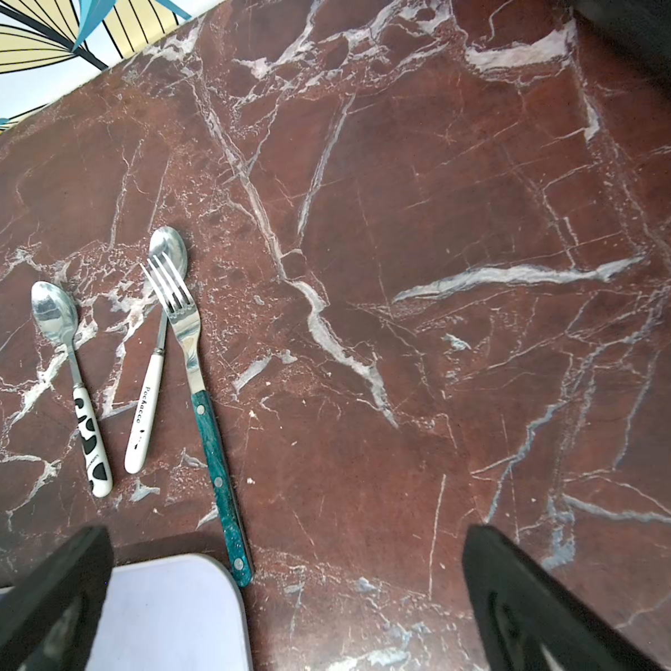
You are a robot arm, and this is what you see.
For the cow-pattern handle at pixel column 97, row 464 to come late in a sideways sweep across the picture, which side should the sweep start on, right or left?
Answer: right
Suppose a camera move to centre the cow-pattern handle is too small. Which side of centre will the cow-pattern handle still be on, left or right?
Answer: left
